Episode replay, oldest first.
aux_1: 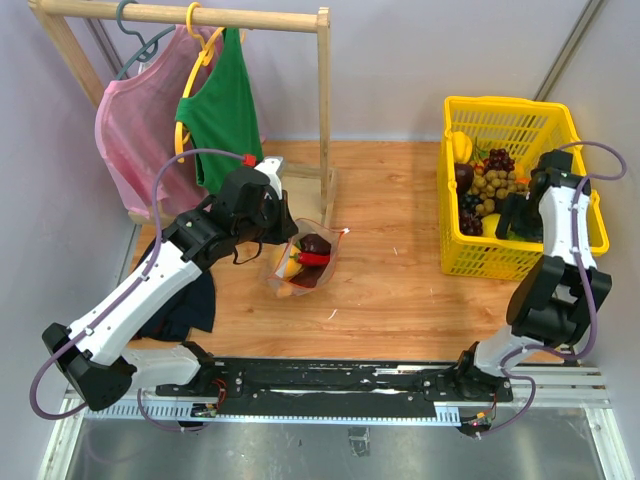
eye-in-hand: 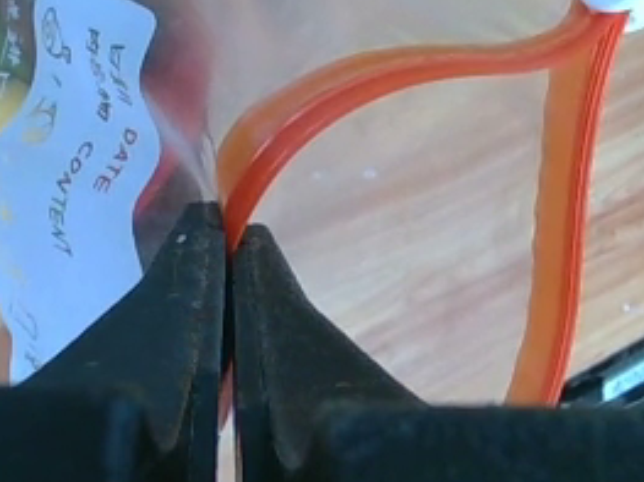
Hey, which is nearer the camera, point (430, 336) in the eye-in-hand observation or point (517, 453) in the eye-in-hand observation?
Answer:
Point (517, 453) in the eye-in-hand observation is the nearer one.
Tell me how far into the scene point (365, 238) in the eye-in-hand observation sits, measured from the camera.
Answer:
Estimated at 0.449 m.
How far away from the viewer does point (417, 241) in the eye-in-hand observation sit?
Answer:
0.460 m, roughly.
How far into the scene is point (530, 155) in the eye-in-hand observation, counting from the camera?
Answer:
It's about 0.481 m away.
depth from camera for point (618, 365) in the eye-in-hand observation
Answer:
It's roughly 0.524 m from the lens.
